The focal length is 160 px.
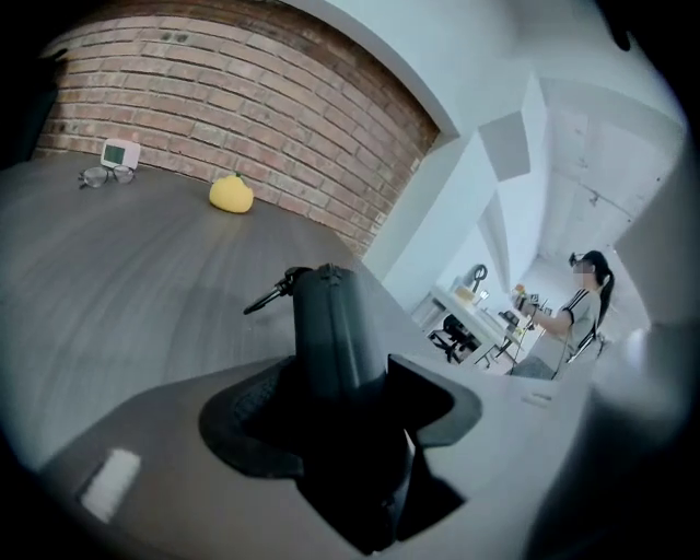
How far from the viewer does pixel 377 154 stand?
56.8 cm

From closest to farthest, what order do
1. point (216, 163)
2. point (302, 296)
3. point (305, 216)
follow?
1. point (302, 296)
2. point (216, 163)
3. point (305, 216)

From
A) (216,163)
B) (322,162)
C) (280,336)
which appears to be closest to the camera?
(280,336)

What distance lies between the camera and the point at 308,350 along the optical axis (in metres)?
0.09

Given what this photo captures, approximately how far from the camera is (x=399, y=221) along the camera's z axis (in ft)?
2.29

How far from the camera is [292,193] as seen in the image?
540mm

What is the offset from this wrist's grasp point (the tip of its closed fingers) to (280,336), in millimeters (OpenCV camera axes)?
(-68, 1, 31)

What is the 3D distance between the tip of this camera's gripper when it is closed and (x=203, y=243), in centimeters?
23.5

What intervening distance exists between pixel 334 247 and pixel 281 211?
229 millimetres

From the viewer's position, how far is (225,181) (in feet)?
0.91

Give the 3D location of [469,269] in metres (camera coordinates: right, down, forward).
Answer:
(1.328, -0.080, 1.524)

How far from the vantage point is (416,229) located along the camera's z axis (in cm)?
62.8

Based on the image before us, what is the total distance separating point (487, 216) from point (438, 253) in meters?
0.86

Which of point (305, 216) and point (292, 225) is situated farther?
point (305, 216)

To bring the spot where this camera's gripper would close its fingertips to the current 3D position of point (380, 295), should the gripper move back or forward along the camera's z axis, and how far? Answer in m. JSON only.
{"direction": "forward", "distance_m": 0.231}

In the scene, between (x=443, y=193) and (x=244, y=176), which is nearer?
(x=244, y=176)

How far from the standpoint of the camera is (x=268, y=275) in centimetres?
20.6

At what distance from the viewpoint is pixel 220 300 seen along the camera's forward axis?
0.440ft

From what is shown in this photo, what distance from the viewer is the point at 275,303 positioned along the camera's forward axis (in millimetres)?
172

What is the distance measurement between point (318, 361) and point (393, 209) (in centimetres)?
78.7

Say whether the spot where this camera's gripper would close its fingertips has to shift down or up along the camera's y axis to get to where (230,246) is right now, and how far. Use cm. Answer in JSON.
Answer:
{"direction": "up", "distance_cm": 9.8}

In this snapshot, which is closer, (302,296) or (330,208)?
(302,296)

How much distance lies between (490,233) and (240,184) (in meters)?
1.96

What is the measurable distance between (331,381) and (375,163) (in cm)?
73.7

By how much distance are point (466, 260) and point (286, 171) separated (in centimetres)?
166.3

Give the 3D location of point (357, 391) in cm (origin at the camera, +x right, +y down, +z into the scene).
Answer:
(0.6, 6.3, 8.1)

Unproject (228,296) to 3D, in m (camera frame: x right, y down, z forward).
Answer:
(-0.116, 0.020, 0.142)
